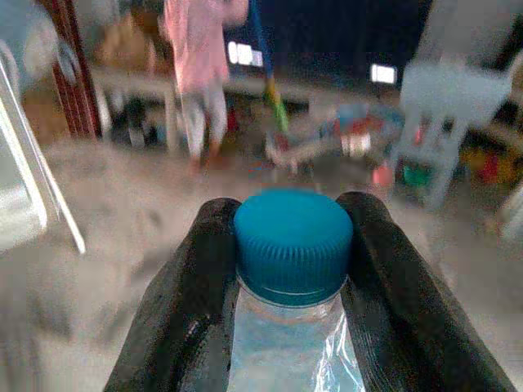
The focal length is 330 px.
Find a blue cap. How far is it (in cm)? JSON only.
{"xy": [292, 232], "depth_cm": 7.4}
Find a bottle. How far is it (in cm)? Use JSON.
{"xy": [291, 342], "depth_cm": 10.3}
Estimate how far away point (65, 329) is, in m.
0.915
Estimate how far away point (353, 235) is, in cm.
7.5
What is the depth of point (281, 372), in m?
0.111
